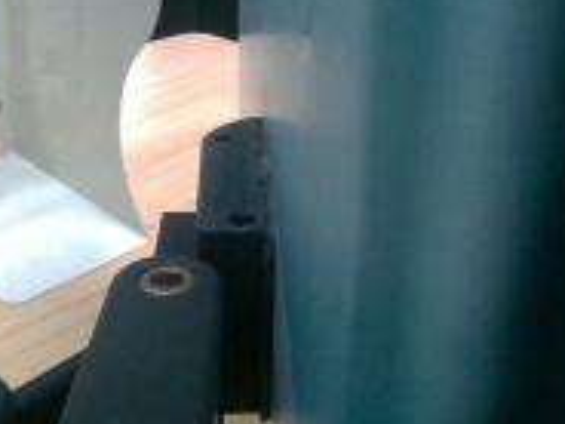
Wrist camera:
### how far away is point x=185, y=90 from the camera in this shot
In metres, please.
0.549 m

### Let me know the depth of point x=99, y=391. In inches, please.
2.5 in

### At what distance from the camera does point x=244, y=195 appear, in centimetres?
10.1 cm

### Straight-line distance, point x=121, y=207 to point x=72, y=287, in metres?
0.061 m

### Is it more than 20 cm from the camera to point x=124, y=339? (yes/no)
no

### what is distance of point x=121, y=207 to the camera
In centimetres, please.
36.1 cm

